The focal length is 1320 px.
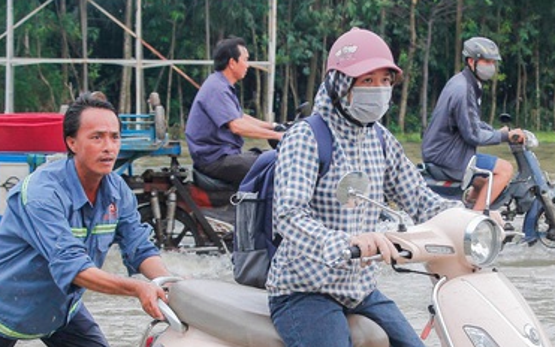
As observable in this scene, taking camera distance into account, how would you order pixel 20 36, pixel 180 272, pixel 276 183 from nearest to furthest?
pixel 276 183 < pixel 180 272 < pixel 20 36

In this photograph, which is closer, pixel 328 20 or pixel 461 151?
pixel 461 151

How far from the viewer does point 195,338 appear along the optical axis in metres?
4.79

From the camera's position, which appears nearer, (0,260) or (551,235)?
(0,260)

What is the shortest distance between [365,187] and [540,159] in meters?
17.5

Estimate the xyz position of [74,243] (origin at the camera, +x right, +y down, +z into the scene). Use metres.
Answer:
(-0.72, 0.25, 4.67)

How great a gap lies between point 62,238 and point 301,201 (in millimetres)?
890

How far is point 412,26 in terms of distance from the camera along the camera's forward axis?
91.3ft

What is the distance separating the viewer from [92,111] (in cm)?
489

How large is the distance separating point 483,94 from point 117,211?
84.3ft

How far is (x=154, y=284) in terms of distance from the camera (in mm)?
4683

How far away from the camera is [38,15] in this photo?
78.4 ft

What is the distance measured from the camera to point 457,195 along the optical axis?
35.5 ft

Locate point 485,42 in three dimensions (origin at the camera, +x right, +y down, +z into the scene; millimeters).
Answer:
(1612, -1014, 10257)

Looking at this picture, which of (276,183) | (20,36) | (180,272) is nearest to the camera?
(276,183)

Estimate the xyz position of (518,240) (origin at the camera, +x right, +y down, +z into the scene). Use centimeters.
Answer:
(207, 57, 1128)

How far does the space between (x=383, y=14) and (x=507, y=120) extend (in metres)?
16.8

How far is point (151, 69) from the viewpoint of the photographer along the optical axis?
1053 inches

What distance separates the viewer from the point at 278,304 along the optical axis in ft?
15.0

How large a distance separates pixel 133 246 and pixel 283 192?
2.86 ft

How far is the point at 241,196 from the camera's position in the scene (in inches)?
187

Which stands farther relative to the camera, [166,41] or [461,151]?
[166,41]

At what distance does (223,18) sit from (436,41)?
5.93 meters
